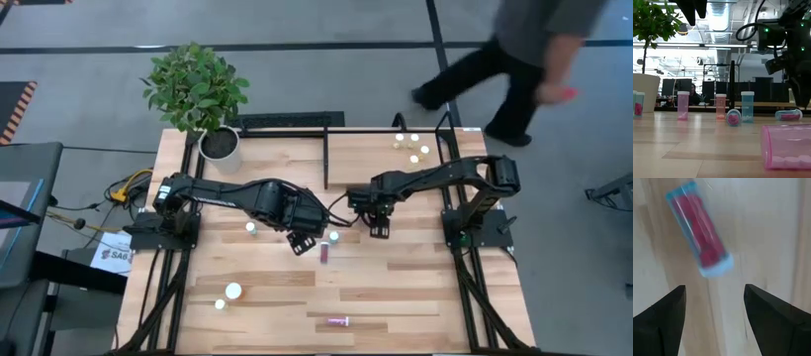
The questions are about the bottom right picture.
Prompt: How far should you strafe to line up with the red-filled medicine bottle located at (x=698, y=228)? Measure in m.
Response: It's 0.011 metres left.

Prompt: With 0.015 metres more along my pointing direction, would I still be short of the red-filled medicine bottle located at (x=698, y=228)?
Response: yes

